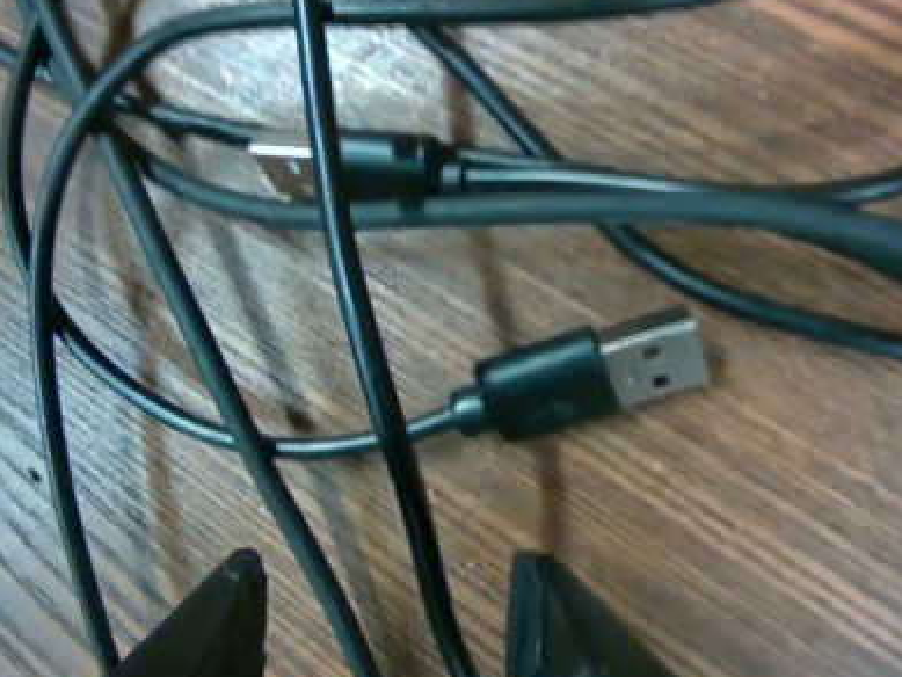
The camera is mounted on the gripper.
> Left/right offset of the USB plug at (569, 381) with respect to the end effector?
0.023m right
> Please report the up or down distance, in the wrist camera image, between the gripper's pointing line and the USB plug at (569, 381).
0.020m up
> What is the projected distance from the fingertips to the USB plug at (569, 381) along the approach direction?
About 0.017m
